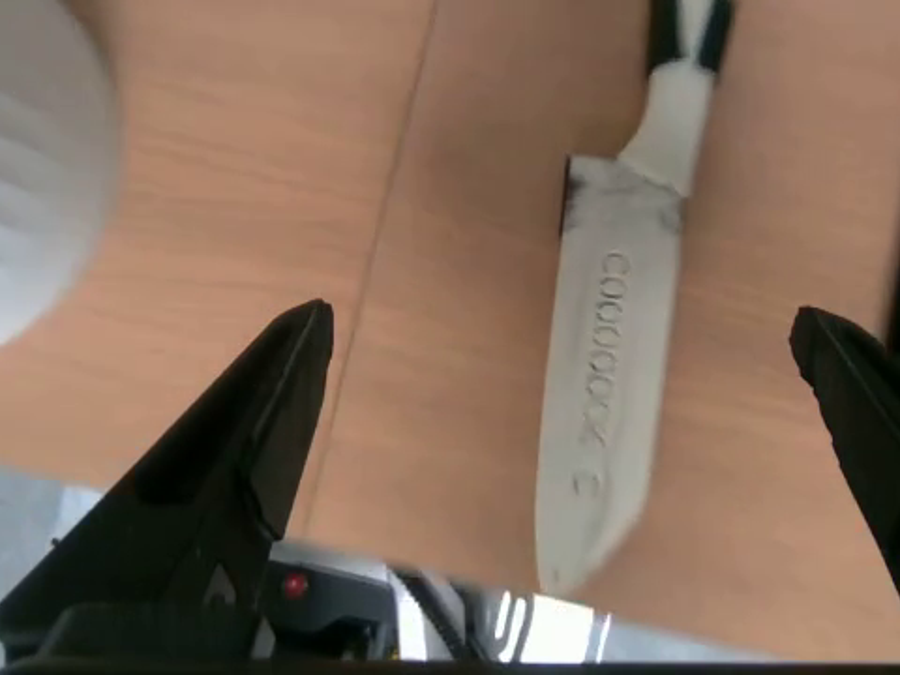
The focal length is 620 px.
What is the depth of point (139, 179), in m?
0.253
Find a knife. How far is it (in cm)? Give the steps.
Location: (610, 405)
Opposite edges: (555, 285), (674, 304)
Apparent size = sqrt((674 - 555)**2 + (304 - 285)**2) = 121 px
Actual size ~ 4.6 cm
Depth = focal length * actual size / apparent size = 620 * 4.6 / 121 = 23.6 cm
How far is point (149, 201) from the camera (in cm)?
25.3
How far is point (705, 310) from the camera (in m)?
0.244
